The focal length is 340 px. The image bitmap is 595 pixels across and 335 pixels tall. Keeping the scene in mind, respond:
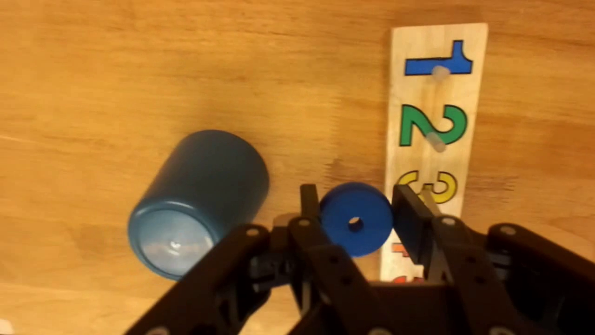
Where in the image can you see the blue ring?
(372, 232)

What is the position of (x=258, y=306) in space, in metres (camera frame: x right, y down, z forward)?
(-0.013, 0.047, 0.116)

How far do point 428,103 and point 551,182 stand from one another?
108mm

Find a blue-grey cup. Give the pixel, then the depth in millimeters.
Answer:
(200, 181), 192 millimeters

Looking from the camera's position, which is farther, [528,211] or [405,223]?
[528,211]

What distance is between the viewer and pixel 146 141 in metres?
0.26

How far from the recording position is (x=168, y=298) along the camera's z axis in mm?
87

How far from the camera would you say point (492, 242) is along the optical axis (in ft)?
0.40

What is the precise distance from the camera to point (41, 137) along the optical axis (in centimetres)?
26.2

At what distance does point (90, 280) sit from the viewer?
31.6 centimetres

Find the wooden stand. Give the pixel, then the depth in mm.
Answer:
(427, 93), 220 mm

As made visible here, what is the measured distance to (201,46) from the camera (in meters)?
0.23

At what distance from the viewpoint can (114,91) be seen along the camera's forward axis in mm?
242

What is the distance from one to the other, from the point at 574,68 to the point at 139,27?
0.906ft

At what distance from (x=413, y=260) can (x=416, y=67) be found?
0.418 ft

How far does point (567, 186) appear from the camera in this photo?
9.46 inches

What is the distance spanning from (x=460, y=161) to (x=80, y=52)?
0.27 metres

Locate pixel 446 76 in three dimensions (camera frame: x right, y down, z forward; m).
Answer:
(0.093, -0.058, 0.215)

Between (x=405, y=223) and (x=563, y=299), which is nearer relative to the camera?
(x=563, y=299)

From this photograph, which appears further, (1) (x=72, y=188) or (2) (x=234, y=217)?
(1) (x=72, y=188)
